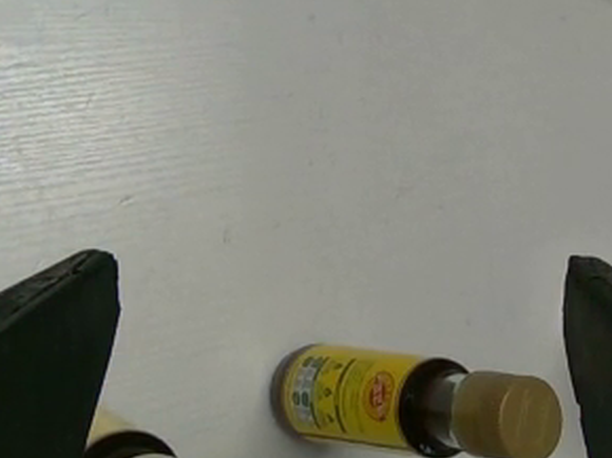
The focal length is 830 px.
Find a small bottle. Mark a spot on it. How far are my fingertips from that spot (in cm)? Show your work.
Where the fingertips would meet: at (336, 269), depth ≈ 14.9 cm
Small bottle: at (421, 406), depth ≈ 29.4 cm
Forward = object depth − fingertip depth = 29.4 − 14.9 = 14.5 cm
Right of the fingertips ≈ 2.5 cm
Down from the fingertips ≈ 6.5 cm
Distance = √(forward² + right² + down²) = √(14.5² + 2.5² + 6.5²) = 16.1 cm
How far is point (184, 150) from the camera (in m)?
0.377
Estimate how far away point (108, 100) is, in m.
0.362
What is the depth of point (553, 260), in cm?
48.6
